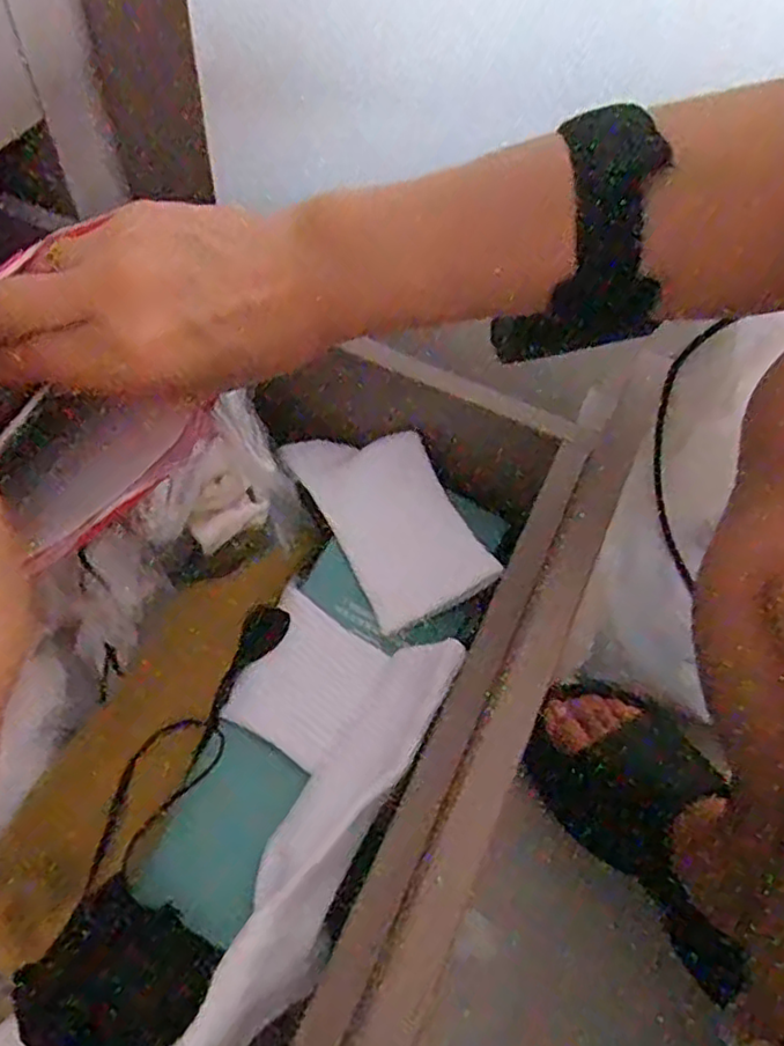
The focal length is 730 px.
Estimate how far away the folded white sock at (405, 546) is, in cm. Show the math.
Opposite edges: (311, 440), (418, 623)
True size ≈ 12.9 cm
Size in pixels = √((418 − 311)² + (623 − 440)²) = 212 px
Depth = focal length × true size / size in pixels = 730 × 12.9 / 212 = 44.4 cm
